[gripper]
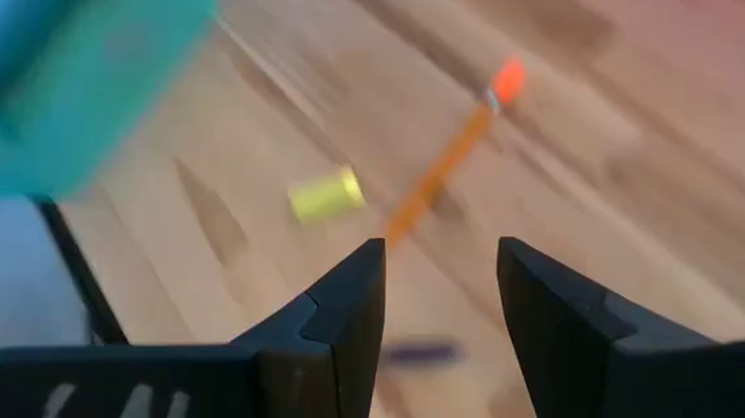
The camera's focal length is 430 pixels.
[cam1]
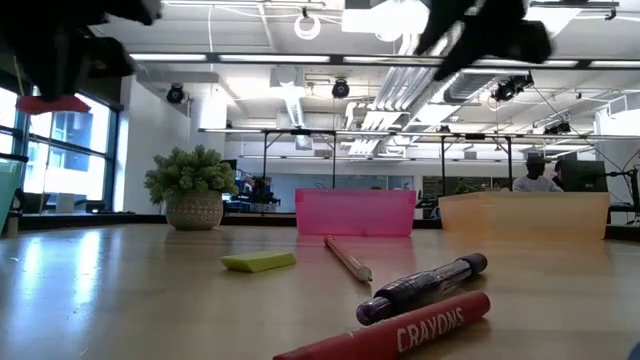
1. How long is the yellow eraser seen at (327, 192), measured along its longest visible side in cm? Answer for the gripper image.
5.2
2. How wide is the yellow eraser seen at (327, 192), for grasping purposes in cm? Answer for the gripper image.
2.8
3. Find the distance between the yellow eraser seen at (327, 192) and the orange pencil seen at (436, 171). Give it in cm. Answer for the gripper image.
7.7
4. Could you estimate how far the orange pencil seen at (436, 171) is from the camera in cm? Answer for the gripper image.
26.8
